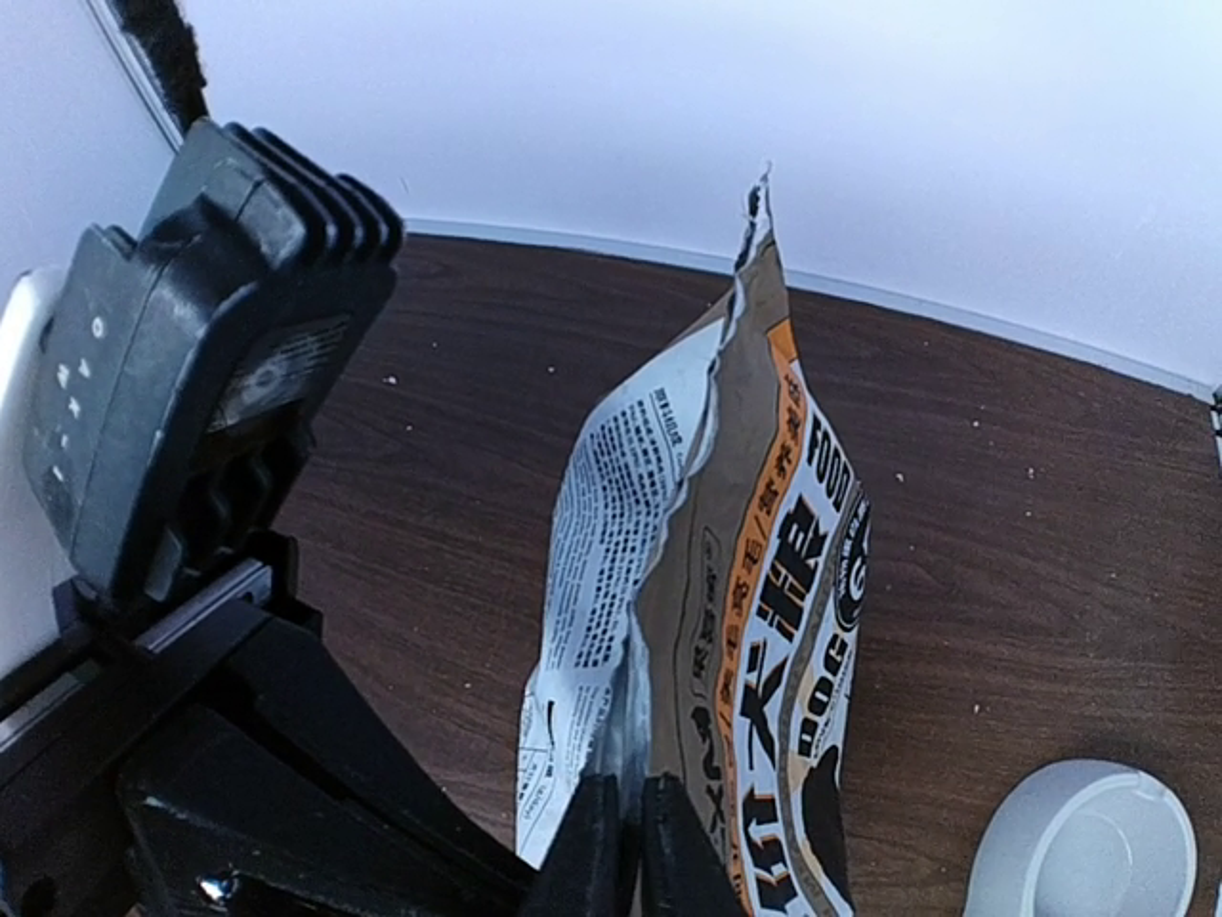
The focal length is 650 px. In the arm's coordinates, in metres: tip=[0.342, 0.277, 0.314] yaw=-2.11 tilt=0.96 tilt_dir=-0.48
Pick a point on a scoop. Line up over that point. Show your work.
Scoop: pixel (1089, 839)
Going straight down, the gripper lands at: (630, 801)
Gap right in the image: about 0.274 m
Gap up in the image: about -0.064 m
Image right, in the arm's axes = (cos(yaw), sin(yaw)) = (cos(-2.11), sin(-2.11)) = (-0.513, -0.858)
Image up, in the arm's axes = (-sin(yaw), cos(yaw)) = (0.858, -0.513)
Move = gap right * image right + gap up * image up = 0.274 * (-0.513, -0.858) + (-0.064) * (0.858, -0.513) = (-0.195, -0.202) m
Target = tip + move = (0.342, 0.277) + (-0.195, -0.202) = (0.147, 0.075) m
Length of the move = sqrt((-0.195)^2 + (-0.202)^2) = 0.281 m
Lined up already (within 0.02 m)? 0.281 >= 0.02, so no
